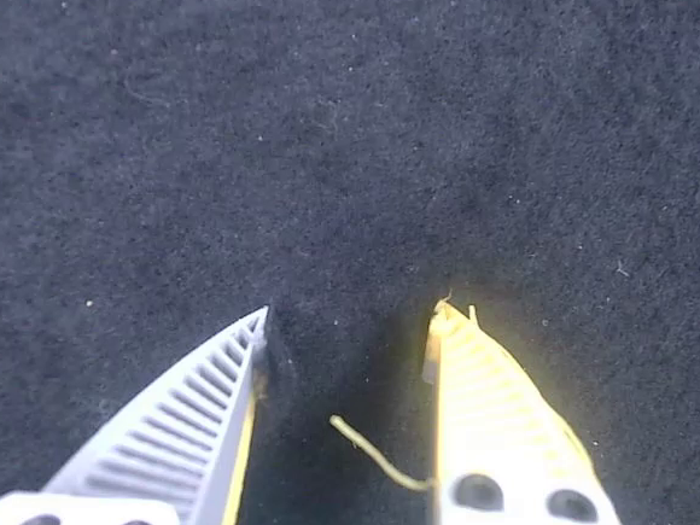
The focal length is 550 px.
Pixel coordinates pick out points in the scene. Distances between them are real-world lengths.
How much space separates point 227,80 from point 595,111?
0.09 meters

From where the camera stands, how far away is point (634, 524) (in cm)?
15.6

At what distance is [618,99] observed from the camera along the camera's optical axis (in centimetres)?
14.0

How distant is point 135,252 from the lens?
118 mm

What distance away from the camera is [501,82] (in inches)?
5.20

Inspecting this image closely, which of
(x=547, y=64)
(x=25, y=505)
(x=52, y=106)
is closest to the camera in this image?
(x=25, y=505)

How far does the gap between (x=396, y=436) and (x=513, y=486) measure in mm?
54

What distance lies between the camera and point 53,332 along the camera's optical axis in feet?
0.38

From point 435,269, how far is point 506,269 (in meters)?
0.02

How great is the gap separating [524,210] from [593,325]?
0.119 ft

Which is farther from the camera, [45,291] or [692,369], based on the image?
[692,369]

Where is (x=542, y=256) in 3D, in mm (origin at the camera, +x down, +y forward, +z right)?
(-2, 140, 48)

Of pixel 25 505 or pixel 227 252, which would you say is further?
pixel 227 252

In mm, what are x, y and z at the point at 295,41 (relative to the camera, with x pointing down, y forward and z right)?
(-49, 120, -12)

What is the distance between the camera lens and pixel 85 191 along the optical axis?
11.4 cm

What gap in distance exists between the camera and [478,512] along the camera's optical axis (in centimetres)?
7.4

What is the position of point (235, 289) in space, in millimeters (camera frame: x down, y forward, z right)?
(6, 123, -26)

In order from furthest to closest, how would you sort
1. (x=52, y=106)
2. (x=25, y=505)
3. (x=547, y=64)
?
(x=547, y=64) → (x=52, y=106) → (x=25, y=505)

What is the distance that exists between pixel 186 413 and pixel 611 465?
0.388 feet

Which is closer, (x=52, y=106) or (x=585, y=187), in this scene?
(x=52, y=106)

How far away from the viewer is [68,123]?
0.11m

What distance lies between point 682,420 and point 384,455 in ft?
0.29

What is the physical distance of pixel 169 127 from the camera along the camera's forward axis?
11.6cm
